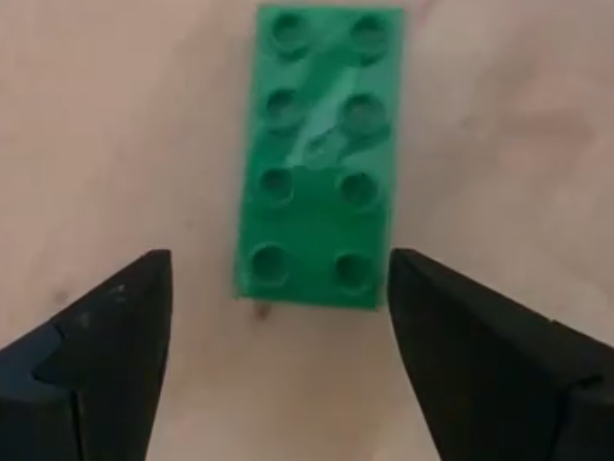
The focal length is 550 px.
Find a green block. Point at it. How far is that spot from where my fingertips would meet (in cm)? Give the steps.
Where the fingertips would meet: at (280, 285), depth ≈ 11.0 cm
Green block: at (318, 198), depth ≈ 11.5 cm
Forward = object depth − fingertip depth = 11.5 − 11.0 = 0.5 cm
Right of the fingertips ≈ 0.8 cm
Down from the fingertips ≈ -1.7 cm
Distance = √(forward² + right² + down²) = √(0.5² + 0.8² + (-1.7)²) = 1.9 cm
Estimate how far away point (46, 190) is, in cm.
13.8
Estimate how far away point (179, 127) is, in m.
0.14
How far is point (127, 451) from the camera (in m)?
0.08
